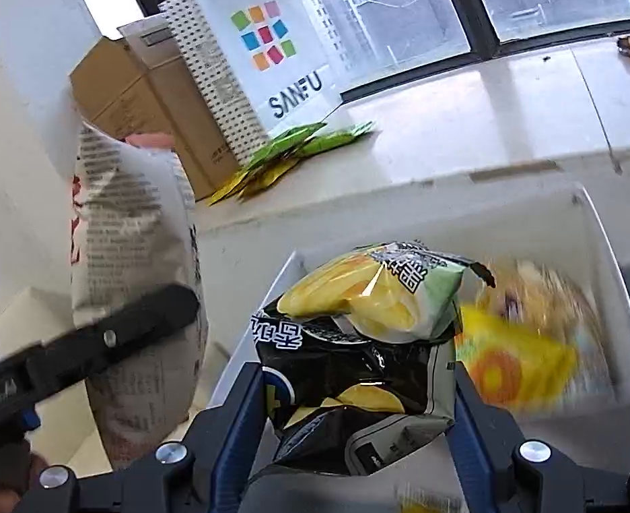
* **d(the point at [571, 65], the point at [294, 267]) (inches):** 20.8
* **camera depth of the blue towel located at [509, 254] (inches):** blue towel not found
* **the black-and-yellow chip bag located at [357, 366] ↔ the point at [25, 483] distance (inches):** 6.2
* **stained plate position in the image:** not in the image
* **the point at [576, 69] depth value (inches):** 19.3
